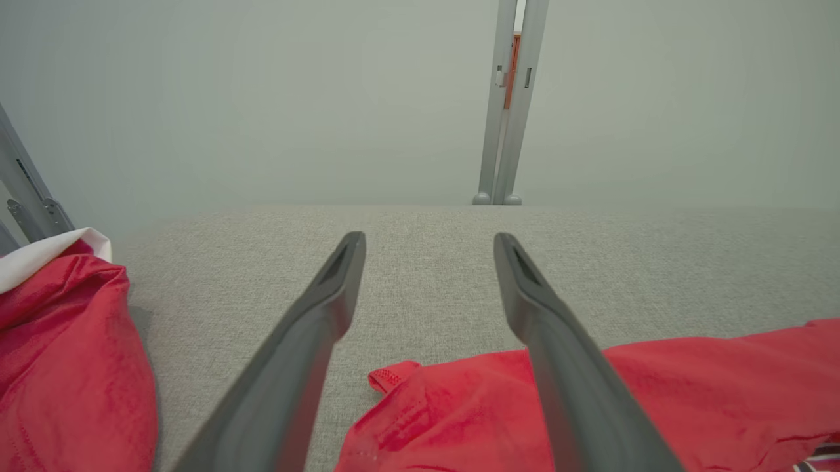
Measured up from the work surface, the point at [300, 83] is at 108 mm.
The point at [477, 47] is 169 mm above the work surface.
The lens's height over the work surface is 182 mm.
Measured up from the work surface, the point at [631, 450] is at 128 mm.
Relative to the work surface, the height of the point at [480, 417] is 30 mm.
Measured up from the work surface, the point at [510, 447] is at 27 mm.
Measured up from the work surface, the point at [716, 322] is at 0 mm.
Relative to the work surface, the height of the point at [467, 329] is 0 mm.
